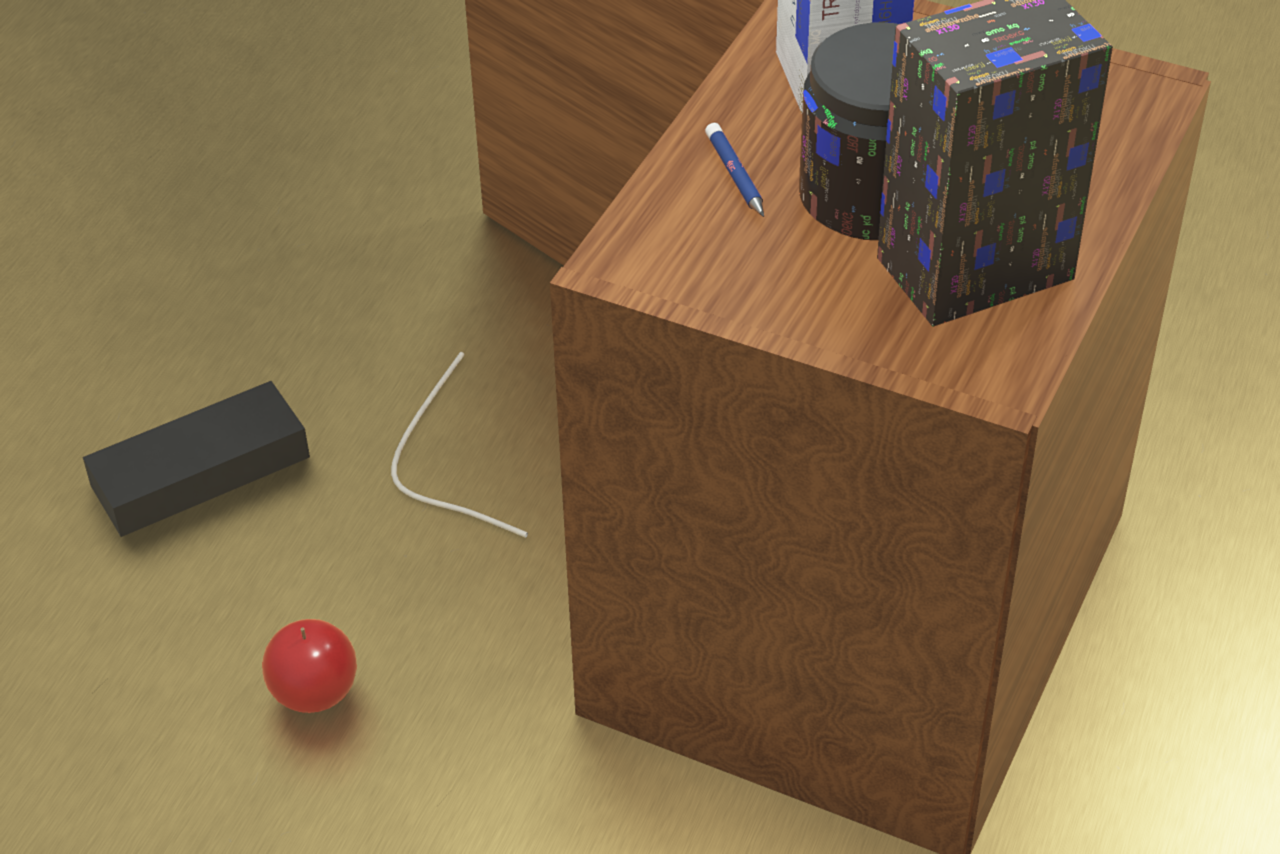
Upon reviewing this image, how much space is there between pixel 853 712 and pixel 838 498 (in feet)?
0.630

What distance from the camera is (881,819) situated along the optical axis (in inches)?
58.50

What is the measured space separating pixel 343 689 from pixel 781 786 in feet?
1.011

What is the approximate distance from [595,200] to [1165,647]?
570mm

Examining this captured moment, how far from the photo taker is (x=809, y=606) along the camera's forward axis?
4.492 feet

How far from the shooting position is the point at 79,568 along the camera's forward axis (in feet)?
5.475

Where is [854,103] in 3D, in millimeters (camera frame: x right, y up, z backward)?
(118, 178, -1233)

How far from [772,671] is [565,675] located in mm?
212

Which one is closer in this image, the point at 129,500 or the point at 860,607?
the point at 860,607

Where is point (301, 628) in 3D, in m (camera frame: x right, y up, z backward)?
(-0.231, -0.138, -1.534)

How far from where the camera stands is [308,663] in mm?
1532

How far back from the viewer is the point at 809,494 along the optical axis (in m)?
1.300

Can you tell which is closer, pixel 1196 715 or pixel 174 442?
pixel 1196 715

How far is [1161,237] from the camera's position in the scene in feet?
4.632

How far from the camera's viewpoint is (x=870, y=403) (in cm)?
122.7

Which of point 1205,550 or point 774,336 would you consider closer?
point 774,336

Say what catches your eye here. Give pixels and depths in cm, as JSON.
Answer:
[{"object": "box", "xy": [989, 152], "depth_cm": 117.2}]

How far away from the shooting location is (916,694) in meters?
1.380
